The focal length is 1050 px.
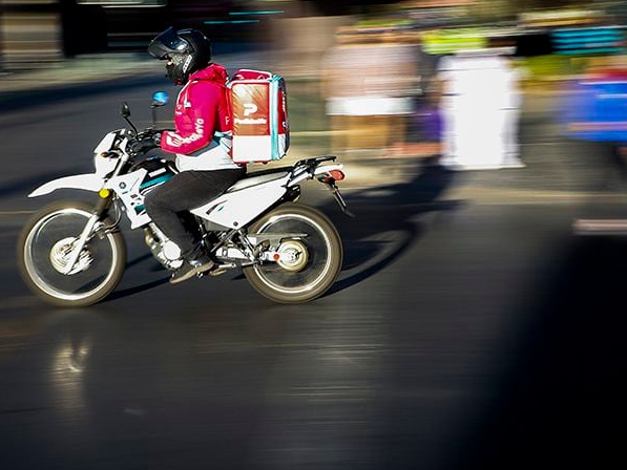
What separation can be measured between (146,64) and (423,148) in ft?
70.9

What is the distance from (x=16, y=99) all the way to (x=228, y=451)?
64.0 feet

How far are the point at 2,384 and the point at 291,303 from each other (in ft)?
6.64

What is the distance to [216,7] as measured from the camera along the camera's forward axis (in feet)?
156

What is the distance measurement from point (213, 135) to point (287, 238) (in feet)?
2.69

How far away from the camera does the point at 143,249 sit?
28.4 ft

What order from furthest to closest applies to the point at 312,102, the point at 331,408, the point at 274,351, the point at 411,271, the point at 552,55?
the point at 552,55 > the point at 312,102 > the point at 411,271 > the point at 274,351 > the point at 331,408

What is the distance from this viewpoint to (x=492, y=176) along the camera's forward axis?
11.5m

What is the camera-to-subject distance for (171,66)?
22.0ft

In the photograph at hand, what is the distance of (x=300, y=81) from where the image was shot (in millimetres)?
15919

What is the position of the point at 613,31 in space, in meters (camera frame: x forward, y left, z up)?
(13.61, -3.97, 2.69)

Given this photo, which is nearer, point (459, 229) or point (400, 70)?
point (459, 229)

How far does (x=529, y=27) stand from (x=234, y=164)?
15959mm

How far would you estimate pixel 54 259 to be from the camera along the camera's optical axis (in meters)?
6.97

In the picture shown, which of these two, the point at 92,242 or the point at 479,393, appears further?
the point at 92,242

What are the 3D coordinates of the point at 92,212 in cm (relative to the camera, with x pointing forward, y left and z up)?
(694, 144, 15)

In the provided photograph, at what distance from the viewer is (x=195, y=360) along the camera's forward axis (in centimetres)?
584

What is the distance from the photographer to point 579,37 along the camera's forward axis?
20255 millimetres

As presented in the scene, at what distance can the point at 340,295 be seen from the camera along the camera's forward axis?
7144 mm

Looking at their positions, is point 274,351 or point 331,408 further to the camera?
point 274,351

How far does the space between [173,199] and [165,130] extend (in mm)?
472

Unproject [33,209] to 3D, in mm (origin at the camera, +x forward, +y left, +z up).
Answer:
(10510, 2772, 256)

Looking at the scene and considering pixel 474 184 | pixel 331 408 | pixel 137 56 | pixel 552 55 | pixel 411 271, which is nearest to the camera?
pixel 331 408
